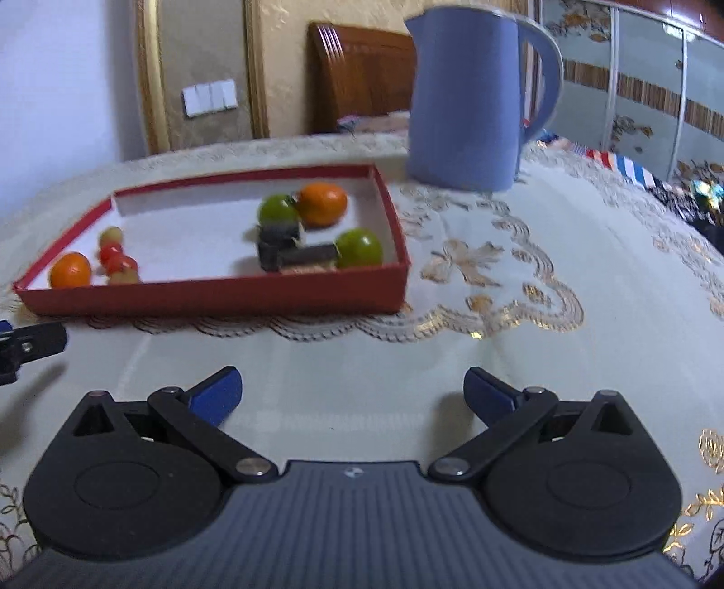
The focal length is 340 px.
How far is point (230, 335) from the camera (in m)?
0.190
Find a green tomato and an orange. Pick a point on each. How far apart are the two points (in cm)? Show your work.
Green tomato: pixel (277, 207), depth ≈ 25.9 cm
Orange: pixel (320, 201), depth ≈ 26.8 cm
Offset in the image plane ≈ 3.4 cm
Depth offset = 26.8 - 25.9 = 0.9 cm
Straight-line distance = √(offset in the image plane² + depth offset²) = √(3.4² + 0.9²) = 3.5 cm
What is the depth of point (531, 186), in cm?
39.8
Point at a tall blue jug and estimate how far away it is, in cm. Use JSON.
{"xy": [469, 136], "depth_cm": 34.3}
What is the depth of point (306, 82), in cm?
110.0
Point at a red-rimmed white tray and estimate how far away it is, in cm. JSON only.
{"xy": [187, 229], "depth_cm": 29.9}
